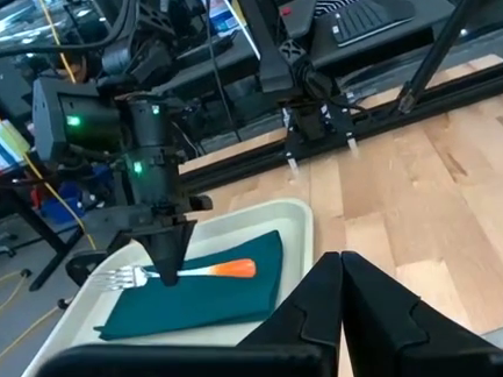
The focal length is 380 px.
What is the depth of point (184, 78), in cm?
97.5
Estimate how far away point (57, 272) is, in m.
2.760
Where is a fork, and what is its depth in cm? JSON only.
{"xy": [129, 277], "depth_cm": 54.5}
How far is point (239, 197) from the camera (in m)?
0.640
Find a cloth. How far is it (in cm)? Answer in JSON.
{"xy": [209, 300], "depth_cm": 43.3}
